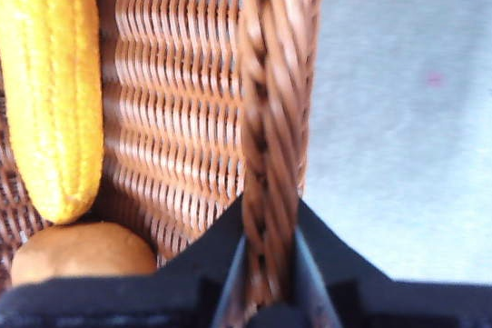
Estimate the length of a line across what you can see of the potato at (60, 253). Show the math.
Real span ≈ 6.6 cm
Edges: (14, 258), (148, 245)
Apparent span = √((148 - 14)² + (258 - 245)²) = 135 px
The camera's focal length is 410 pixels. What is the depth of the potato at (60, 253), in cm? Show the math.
Depth = focal length · real span / apparent span = 410 · 6.6 / 135 = 20.0 cm
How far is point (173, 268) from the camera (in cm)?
8.2
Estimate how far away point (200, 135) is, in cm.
18.4
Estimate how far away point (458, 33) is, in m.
0.267
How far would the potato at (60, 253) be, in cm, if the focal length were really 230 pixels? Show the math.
Depth = focal length · real span / apparent span = 230 · 6.6 / 135 = 11.2 cm
